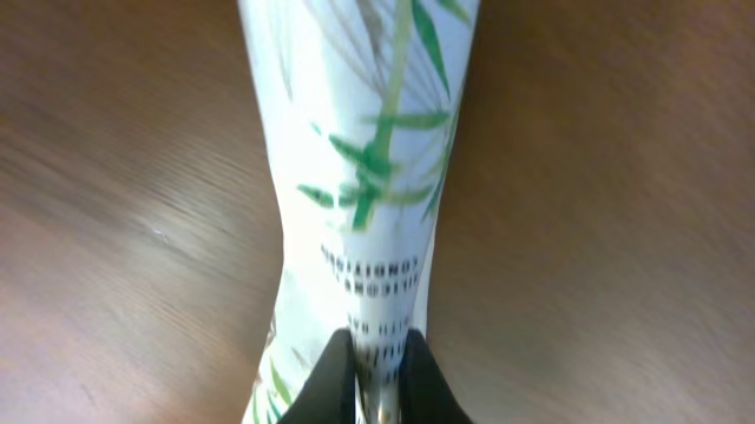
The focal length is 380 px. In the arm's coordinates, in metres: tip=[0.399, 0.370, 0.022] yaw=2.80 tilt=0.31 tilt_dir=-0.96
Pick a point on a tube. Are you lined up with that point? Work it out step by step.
Tube: pixel (358, 59)
Where the gripper would land: (373, 350)
Offset right in the image ~ -0.005 m
Offset up in the image ~ 0.069 m
Image right, in the arm's axes = (cos(yaw), sin(yaw)) = (cos(2.80), sin(2.80)) = (-0.942, 0.335)
Image up, in the arm's axes = (-sin(yaw), cos(yaw)) = (-0.335, -0.942)
Move = offset right * image right + offset up * image up = -0.005 * (-0.942, 0.335) + 0.069 * (-0.335, -0.942) = (-0.018, -0.067) m
New position = tip + move = (0.399, 0.370) + (-0.018, -0.067) = (0.381, 0.303) m
Distance to move = sqrt((-0.018)**2 + (-0.067)**2) = 0.069 m
Lined up (within 0.02 m)? 0.069 >= 0.02, so no
